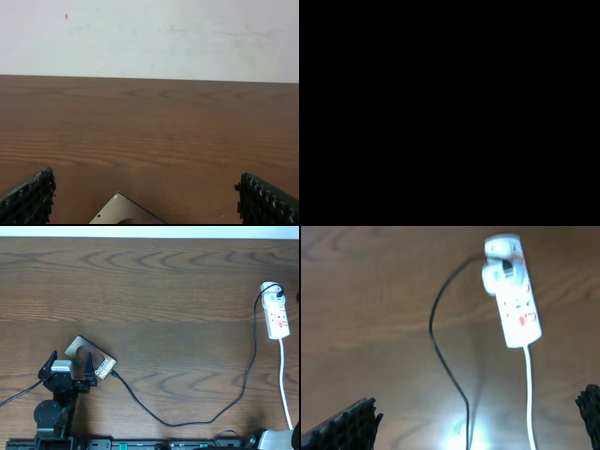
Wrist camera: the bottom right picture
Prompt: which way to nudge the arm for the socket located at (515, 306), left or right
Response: Going by the photo, right.

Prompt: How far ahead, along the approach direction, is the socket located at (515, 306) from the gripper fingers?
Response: 0.294 meters from the fingertips.

